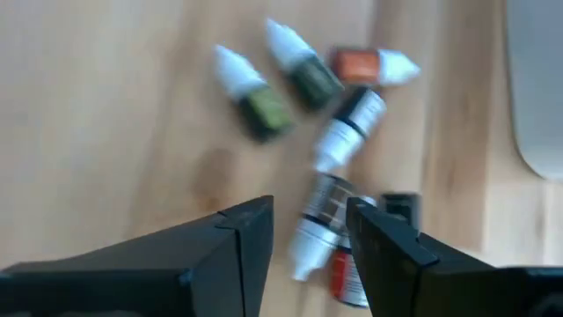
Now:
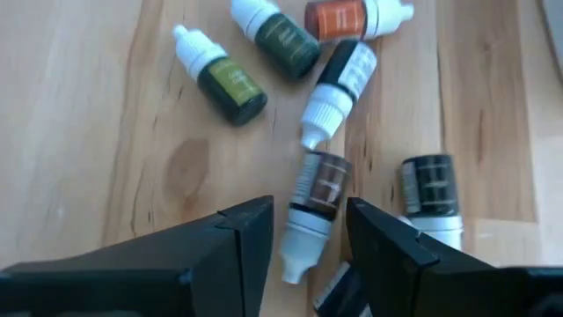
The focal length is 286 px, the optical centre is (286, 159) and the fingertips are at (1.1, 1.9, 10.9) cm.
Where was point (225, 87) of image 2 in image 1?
[261, 112]
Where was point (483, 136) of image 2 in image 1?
[453, 177]
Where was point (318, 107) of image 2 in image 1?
[332, 139]
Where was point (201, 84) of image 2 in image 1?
[239, 105]
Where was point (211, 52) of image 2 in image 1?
[254, 80]
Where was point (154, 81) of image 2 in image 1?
[189, 89]
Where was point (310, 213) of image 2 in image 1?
[320, 225]
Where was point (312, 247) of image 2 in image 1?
[319, 253]
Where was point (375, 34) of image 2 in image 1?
[385, 83]
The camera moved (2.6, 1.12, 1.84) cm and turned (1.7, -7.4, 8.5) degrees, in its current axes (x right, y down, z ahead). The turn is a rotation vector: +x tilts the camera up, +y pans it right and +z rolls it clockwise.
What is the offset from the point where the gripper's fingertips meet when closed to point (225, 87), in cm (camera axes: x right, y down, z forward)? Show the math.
Same point in image 1: (261, 112)
Lens distortion: small
Without the rotation = (261, 112) rotated by (-1.7, 7.4, -8.5) degrees = (292, 122)
Disparity in x = 292 - 225 = 67 px
Pixels from centre = 292 - 286 = 6 px
Depth = (focal length * move right - pixels from centre * move ahead) / disparity = (286 * 2.6 - 6 * 1.84) / 67 = (743.6 - 11.04) / 67 = 732.56 / 67 = 10.9 cm
Right of the camera = (x - centre x) * depth / focal length = (225 - 286) * 10.9 / 286 = -2.3 cm
Down from the camera = (y - centre y) * depth / focal length = (87 - 159) * 10.9 / 286 = -2.7 cm
From the fingertips = (right, down, depth) - fingertips = (-2.3, -2.7, 10.9) - (1.1, 1.9, 10.9) = (-3.4, -4.6, 0.0) cm
Between the fingers? no
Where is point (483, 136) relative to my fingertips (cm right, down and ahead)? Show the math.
Same point in image 1: (453, 177)
Lens distortion: small
Without the rotation = (453, 177) rotated by (-1.7, 7.4, -8.5) degrees = (509, 157)
Disparity in x = 509 - 483 = 26 px
Pixels from centre = 509 - 286 = 223 px
Depth = (focal length * move right - pixels from centre * move ahead) / disparity = (286 * 2.6 - 223 * 1.84) / 26 = (743.6 - 410.32) / 26 = 333.28 / 26 = 12.8 cm
Right of the camera = (x - centre x) * depth / focal length = (483 - 286) * 12.8 / 286 = 8.8 cm
Down from the camera = (y - centre y) * depth / focal length = (136 - 159) * 12.8 / 286 = -1.0 cm
From the fingertips = (right, down, depth) - fingertips = (8.8, -1.0, 12.8) - (1.1, 1.9, 10.9) = (7.7, -2.9, 1.9) cm
Between the fingers? no
